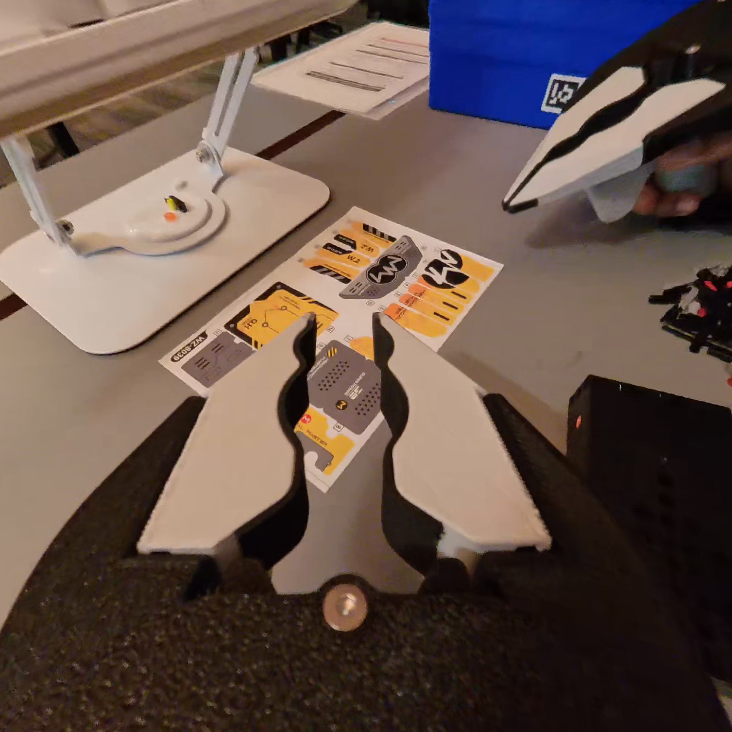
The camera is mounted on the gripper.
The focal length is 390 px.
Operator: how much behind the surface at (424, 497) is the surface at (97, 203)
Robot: 24.5 cm
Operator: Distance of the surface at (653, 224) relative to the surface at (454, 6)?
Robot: 25.3 cm
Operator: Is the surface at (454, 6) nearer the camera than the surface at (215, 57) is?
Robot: no
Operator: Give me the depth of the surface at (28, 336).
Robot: 23.8 cm
